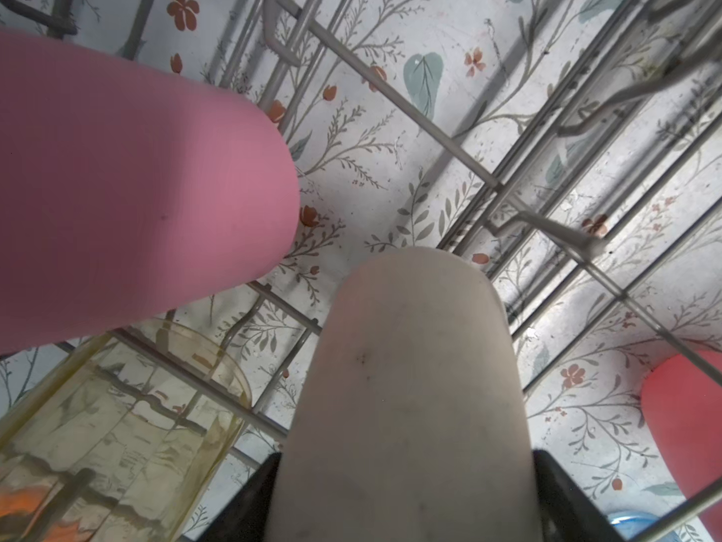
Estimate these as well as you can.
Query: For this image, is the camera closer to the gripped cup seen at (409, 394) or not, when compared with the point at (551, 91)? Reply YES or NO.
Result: YES
